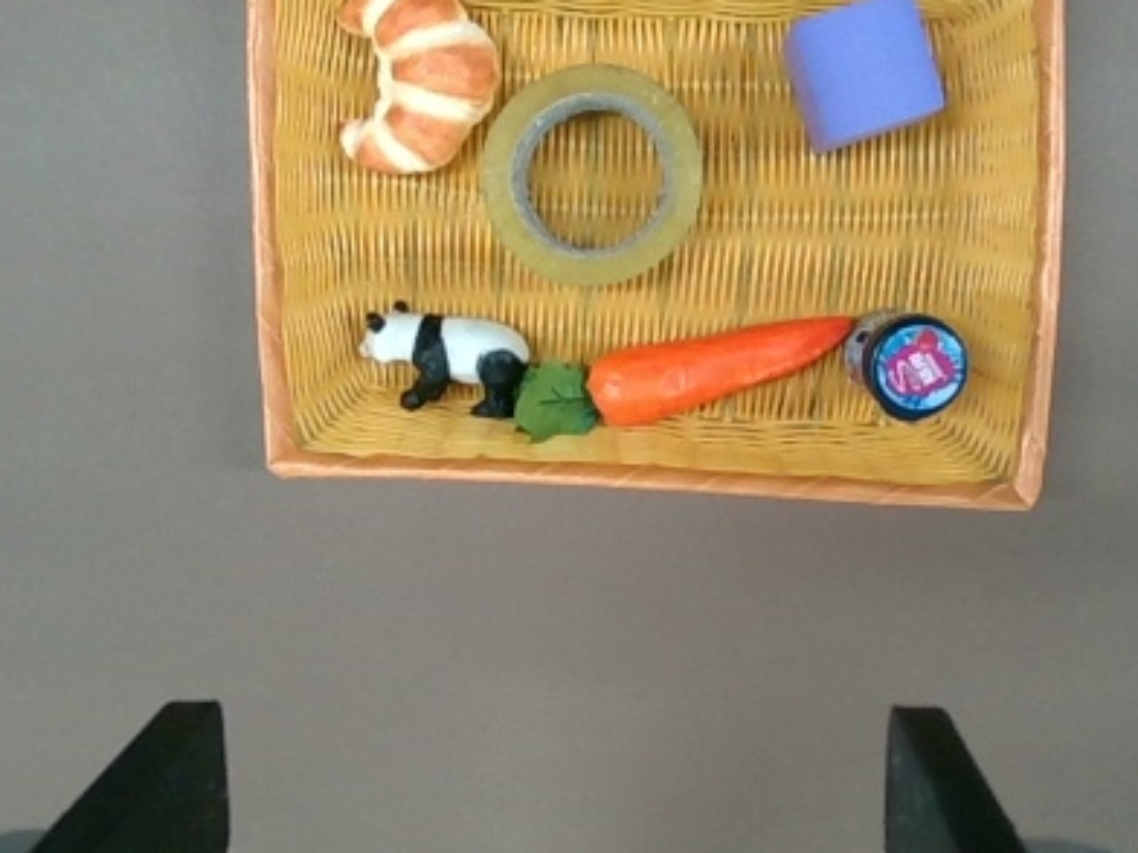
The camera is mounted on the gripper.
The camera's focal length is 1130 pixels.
> If you set the basket at column 930, row 219 next to the tape on a table, which would be smaller?
A) the tape
B) the basket
A
> The basket at column 930, row 219 stays where it is. Does the croissant need to be moved left or right to reach it?
A) right
B) left
A
> Horizontally in the photo, is the path from the tape to the basket at column 930, row 219 to the right or to the left?
A) right
B) left
A
> To land on the croissant, should the basket at column 930, row 219 move up or down on screen?
A) down
B) up
B
